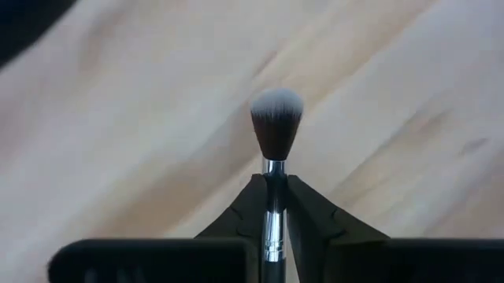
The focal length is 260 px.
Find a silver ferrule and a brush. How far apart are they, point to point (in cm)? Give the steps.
Silver ferrule: at (273, 252), depth ≈ 9.6 cm
Brush: at (277, 107), depth ≈ 9.2 cm
Gap in the image plane ≈ 5.4 cm
Depth gap = 9.6 - 9.2 = 0.4 cm
Total distance = √(gap in the image plane² + depth gap²) = √(5.4² + 0.4²) = 5.4 cm
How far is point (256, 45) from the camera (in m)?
0.162
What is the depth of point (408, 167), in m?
0.153
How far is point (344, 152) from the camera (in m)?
0.154
